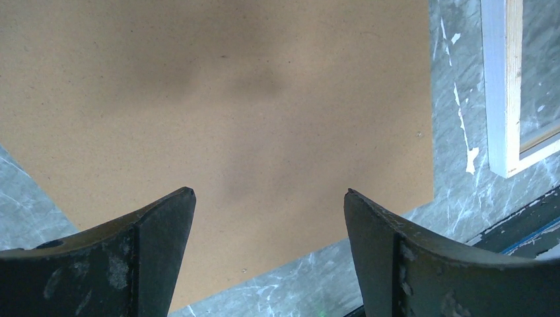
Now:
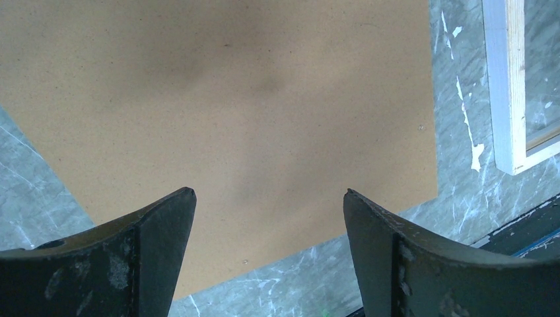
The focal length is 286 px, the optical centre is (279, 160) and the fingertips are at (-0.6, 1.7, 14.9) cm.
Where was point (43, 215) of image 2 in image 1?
[33, 234]
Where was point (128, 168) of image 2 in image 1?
[122, 183]
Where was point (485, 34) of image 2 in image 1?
[483, 40]
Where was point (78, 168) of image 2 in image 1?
[68, 185]
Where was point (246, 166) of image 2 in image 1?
[244, 178]
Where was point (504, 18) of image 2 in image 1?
[503, 25]
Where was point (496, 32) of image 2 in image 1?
[494, 39]
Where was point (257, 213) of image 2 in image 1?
[255, 223]
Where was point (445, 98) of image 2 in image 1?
[442, 104]
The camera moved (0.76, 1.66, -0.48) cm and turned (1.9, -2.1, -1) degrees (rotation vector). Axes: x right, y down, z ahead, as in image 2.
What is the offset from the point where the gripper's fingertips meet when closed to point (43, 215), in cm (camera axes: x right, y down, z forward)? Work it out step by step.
Match in image 1: (33, 234)
Lens distortion: small
Without the rotation = (33, 234) rotated by (-1.9, 2.1, 1) degrees = (47, 238)
Parallax in y = 238 - 215 = 23 px
Pixels from centre = 238 - 160 = 78 px
Depth = (focal length * move down - pixels from centre * move ahead) / parallax = (286 * 1.66 - 78 * (-0.48)) / 23 = (474.76 - (-37.44)) / 23 = 512.2 / 23 = 22.3 cm
Right of the camera ~ -18.7 cm
Down from the camera ~ 4.4 cm
From the fingertips = (right, down, depth) - fingertips = (-18.7, 4.4, 22.3) - (-0.6, 1.7, 14.9) = (-18.1, 2.7, 7.4) cm
Would the fingertips close on that exact spot? no
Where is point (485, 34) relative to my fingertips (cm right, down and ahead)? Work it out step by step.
Match in image 1: (483, 40)
Lens distortion: small
Without the rotation = (483, 40) rotated by (-1.9, 2.1, 1) degrees = (498, 52)
Parallax in y = 52 - 34 = 18 px
Pixels from centre = 52 - 160 = -108 px
Depth = (focal length * move down - pixels from centre * move ahead) / parallax = (286 * 1.66 - (-108) * (-0.48)) / 18 = (474.76 - 51.84) / 18 = 422.92 / 18 = 23.5 cm
Right of the camera ~ 17.2 cm
Down from the camera ~ -10.5 cm
From the fingertips = (right, down, depth) - fingertips = (17.2, -10.5, 23.5) - (-0.6, 1.7, 14.9) = (17.8, -12.2, 8.6) cm
Would the fingertips close on that exact spot? no
